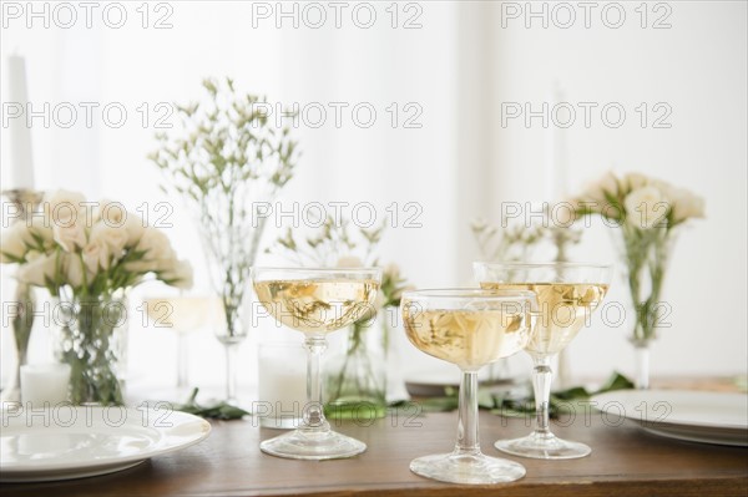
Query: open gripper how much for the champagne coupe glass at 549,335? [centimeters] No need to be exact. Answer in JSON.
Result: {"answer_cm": 9}
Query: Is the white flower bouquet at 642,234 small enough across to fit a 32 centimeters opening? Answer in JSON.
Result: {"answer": true}
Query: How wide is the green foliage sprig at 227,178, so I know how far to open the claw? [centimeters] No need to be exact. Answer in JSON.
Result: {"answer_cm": 12}
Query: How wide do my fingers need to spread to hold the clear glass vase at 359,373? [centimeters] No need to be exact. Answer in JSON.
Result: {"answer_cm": 6}
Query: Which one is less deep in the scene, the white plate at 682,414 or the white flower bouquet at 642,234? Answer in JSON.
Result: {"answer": "white plate"}
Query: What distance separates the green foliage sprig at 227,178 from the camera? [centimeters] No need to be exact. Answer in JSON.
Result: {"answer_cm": 133}
